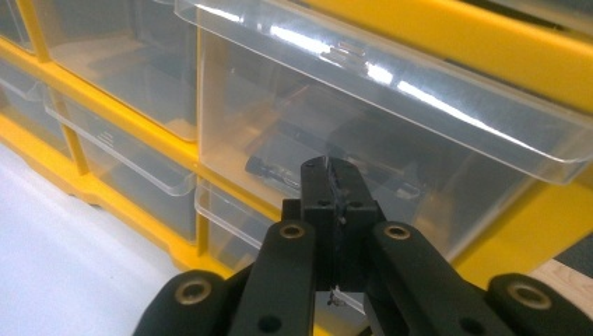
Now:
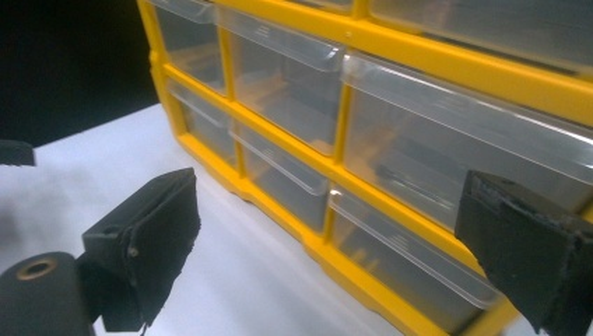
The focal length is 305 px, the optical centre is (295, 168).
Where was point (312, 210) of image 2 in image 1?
[180, 214]
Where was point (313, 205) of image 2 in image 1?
[181, 207]
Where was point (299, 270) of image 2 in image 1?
hidden
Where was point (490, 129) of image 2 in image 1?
[402, 98]
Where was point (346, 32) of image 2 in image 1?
out of view
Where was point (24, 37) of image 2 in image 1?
out of view
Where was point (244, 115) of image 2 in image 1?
[65, 83]
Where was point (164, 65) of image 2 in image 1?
out of view
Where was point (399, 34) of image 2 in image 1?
out of view
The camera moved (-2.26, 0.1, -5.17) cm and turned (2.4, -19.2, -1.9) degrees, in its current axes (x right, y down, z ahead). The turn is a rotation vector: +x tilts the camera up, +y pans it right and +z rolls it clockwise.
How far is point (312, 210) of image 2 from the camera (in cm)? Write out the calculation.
In image 1: (180, 214)
Lens distortion: small
Without the rotation = (180, 214) rotated by (-2.4, 19.2, 1.9) degrees = (285, 222)
Parallax in x = 285 - 312 = -27 px
Pixels from centre = 285 - 295 = -10 px
Depth = (focal length · move right - pixels from centre · move ahead) / parallax = (305 · (-2.26) - (-10) · (-5.17)) / (-27) = (-689.3 - 51.7) / (-27) = -741 / (-27) = 27.4 cm
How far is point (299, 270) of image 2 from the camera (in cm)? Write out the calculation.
In image 1: hidden, so can't triangulate
Depth ≈ 28.1 cm
